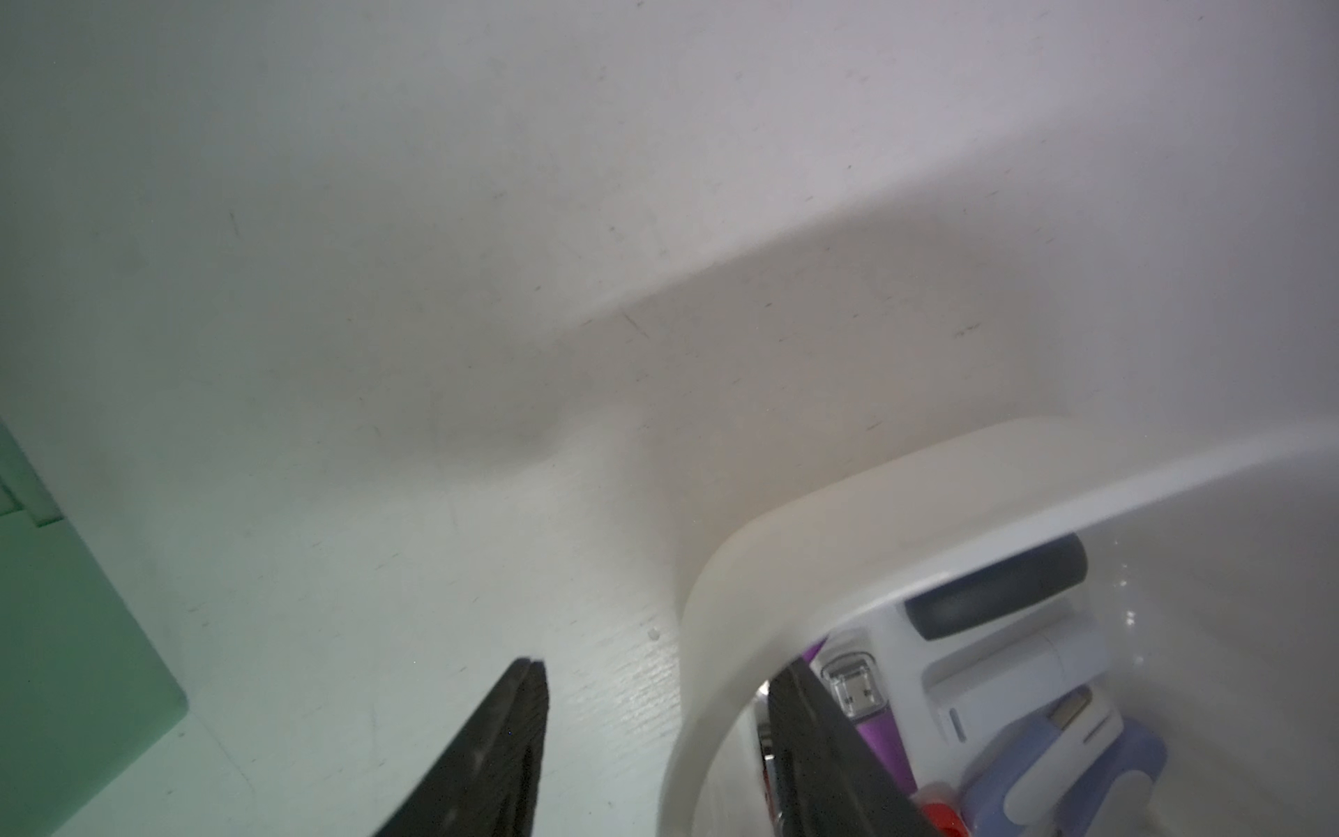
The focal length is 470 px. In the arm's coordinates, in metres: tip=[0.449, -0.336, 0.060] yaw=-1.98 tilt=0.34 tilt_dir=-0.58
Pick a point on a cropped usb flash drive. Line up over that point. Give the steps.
Cropped usb flash drive: pixel (1062, 739)
Where the gripper would land: (665, 678)
Error right in the picture ≈ 0.130 m
Error up in the picture ≈ -0.055 m
Picture right, in the arm's axes = (cos(yaw), sin(yaw)) = (cos(-1.98), sin(-1.98)) = (-0.398, -0.917)
Picture up, in the arm's axes = (-sin(yaw), cos(yaw)) = (0.917, -0.398)
Move = error right × picture right + error up × picture up = 0.130 × (-0.398, -0.917) + (-0.055) × (0.917, -0.398) = (-0.102, -0.097) m
Target = tip + move = (0.449, -0.336) + (-0.102, -0.097) = (0.347, -0.433) m
Length of the move = √((-0.102)² + (-0.097)²) = 0.141 m
Already lined up (within 0.02 m)? 0.141 ≥ 0.02, so no
